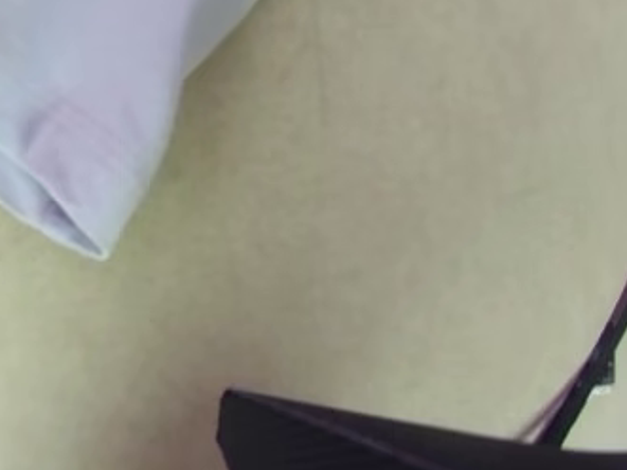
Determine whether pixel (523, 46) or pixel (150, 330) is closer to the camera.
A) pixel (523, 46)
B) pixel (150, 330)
B)

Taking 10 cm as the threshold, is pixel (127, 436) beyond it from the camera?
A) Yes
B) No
A)

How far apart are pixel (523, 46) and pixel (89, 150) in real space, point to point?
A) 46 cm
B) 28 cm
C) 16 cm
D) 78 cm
C)

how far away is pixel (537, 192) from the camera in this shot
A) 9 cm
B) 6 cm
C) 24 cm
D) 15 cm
C)

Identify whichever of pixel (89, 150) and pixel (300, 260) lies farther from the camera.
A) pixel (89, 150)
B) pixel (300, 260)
B)

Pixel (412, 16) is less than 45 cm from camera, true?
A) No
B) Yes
B)

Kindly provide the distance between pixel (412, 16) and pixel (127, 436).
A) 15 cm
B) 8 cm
A)

